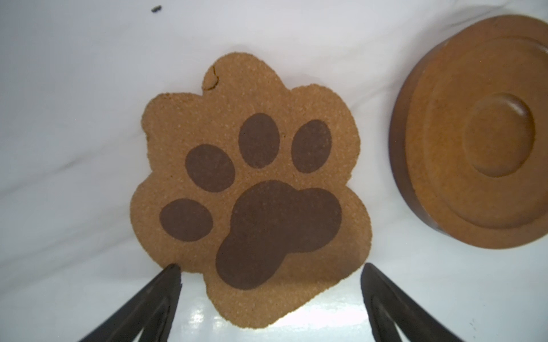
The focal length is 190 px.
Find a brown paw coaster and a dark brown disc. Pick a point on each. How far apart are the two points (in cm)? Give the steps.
Brown paw coaster: pixel (252, 189), depth ≈ 9.5 cm
Dark brown disc: pixel (474, 133), depth ≈ 9.9 cm
Difference in the image plane ≈ 11.8 cm
Depth difference = 9.9 - 9.5 = 0.4 cm
Total distance = sqrt(difference in the image plane^2 + depth difference^2) = sqrt(11.8^2 + 0.4^2) = 11.8 cm
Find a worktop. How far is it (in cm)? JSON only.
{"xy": [74, 148], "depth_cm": 9.4}
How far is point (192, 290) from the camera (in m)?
0.10
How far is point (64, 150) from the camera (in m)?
0.09
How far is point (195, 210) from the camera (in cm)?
9.4
